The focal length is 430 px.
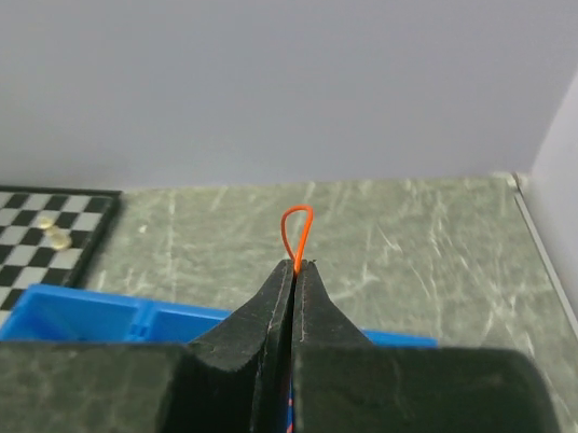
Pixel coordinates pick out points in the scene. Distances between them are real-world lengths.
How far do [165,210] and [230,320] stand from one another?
0.651 meters

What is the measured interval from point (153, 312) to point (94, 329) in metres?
0.128

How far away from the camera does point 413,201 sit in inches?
26.64

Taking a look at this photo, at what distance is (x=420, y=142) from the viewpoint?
657 millimetres

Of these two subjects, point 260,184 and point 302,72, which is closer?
point 302,72

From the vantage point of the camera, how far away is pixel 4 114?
25.85 inches

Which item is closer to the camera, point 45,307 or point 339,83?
point 45,307

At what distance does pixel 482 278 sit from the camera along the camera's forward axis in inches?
22.56

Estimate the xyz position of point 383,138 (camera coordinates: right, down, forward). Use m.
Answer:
(0.148, -0.122, 0.655)

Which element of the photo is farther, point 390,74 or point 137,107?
point 137,107

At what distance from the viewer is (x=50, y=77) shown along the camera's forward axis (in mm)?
605

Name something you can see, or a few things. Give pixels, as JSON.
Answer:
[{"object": "red-orange cable", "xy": [297, 226]}]

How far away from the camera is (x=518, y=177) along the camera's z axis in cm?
69.4

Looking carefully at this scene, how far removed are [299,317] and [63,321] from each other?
531mm

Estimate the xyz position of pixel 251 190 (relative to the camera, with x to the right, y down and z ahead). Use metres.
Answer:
(-0.063, -0.045, 0.727)

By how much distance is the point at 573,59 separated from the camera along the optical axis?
1.773ft

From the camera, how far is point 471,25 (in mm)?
518

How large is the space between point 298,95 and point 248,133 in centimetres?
10.2
